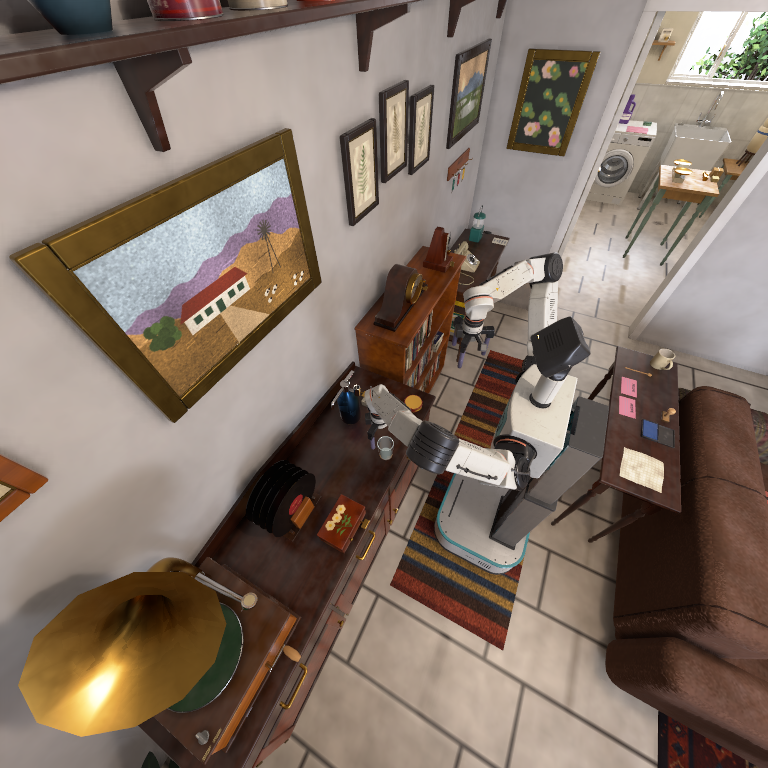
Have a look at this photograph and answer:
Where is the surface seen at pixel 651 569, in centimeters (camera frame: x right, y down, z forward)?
(123.6, 85.7, 154.3)

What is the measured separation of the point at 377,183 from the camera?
1.370 m

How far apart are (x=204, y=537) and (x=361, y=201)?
140.3cm

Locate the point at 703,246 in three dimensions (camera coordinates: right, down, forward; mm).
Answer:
(2300, -990, 2405)

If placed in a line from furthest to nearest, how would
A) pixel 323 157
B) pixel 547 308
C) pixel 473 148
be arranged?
pixel 473 148 → pixel 547 308 → pixel 323 157

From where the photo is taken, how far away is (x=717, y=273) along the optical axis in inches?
97.93

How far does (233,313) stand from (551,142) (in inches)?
104.24

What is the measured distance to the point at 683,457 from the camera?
1.628 metres

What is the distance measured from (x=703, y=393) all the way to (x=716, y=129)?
473.4 cm

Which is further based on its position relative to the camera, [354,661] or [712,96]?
[712,96]

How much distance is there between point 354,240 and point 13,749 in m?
1.814

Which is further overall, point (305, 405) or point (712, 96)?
point (712, 96)

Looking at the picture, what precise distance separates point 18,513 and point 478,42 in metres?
2.759

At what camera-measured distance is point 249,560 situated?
49.77 inches

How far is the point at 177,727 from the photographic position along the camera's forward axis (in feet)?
2.897

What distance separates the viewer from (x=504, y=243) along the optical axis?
2.801 m

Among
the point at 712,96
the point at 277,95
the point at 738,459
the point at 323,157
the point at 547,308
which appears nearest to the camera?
the point at 277,95

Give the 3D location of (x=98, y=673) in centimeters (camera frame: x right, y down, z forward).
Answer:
(-60.2, 61.0, 70.4)

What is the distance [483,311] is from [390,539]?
5.295ft

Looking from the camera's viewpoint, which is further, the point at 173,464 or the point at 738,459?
the point at 738,459

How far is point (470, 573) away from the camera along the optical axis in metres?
1.964

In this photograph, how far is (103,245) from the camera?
0.608 metres

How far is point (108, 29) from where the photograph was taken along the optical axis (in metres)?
0.445
